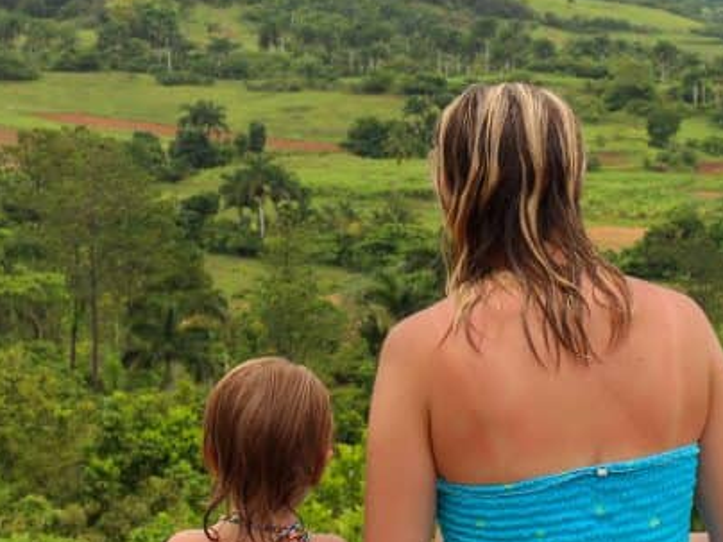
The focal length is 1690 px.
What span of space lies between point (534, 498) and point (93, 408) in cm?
1316

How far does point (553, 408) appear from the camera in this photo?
9.30ft

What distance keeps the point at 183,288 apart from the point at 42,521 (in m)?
18.6

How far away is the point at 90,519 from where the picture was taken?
45.9 feet

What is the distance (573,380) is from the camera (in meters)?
2.82

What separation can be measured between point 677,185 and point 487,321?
52.9 meters

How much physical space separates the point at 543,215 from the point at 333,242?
41.5 meters

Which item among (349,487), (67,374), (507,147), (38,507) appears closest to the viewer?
(507,147)

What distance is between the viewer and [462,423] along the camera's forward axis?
2.84 metres

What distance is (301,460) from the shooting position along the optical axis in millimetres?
3162

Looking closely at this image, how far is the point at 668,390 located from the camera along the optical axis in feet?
9.35

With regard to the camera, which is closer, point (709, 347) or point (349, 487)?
point (709, 347)

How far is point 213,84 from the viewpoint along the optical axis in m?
77.5

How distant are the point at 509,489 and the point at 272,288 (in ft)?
83.8

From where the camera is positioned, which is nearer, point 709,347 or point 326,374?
point 709,347

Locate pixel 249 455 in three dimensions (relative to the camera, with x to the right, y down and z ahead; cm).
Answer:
(-20, 34, 315)

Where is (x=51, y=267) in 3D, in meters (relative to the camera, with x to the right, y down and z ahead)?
(-5.39, -0.07, 30.34)

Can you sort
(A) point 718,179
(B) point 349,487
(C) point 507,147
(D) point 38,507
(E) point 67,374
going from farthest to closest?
1. (A) point 718,179
2. (E) point 67,374
3. (D) point 38,507
4. (B) point 349,487
5. (C) point 507,147

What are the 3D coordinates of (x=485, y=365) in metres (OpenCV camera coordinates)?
(0.21, 0.16, 2.81)

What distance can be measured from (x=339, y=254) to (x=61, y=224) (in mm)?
14493

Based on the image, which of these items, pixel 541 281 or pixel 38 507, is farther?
pixel 38 507

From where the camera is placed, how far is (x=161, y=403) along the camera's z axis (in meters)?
16.9

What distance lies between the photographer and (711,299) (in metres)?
36.3
